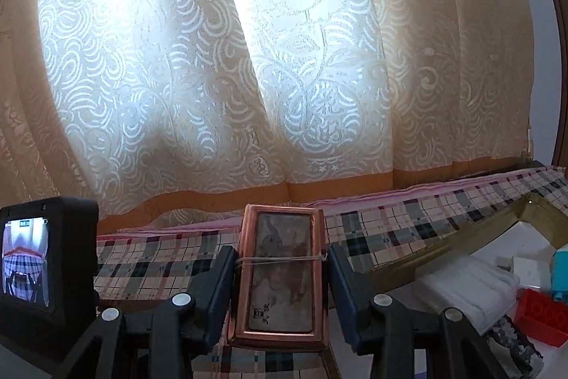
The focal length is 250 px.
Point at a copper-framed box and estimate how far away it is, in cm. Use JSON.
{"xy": [242, 335], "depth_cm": 8.9}
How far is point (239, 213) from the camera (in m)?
0.322
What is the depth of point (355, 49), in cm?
21.7
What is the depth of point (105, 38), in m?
0.211
